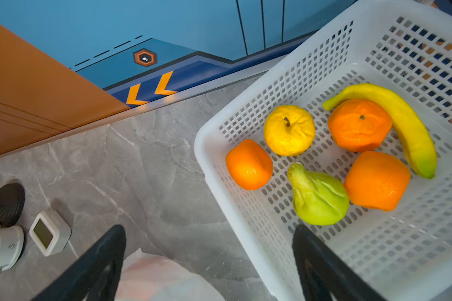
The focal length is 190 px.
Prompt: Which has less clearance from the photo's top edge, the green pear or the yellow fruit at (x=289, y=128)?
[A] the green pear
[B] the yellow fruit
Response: [B] the yellow fruit

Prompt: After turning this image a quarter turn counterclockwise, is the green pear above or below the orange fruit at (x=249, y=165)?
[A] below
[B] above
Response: [B] above

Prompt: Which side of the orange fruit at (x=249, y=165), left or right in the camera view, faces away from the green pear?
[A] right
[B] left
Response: [B] left

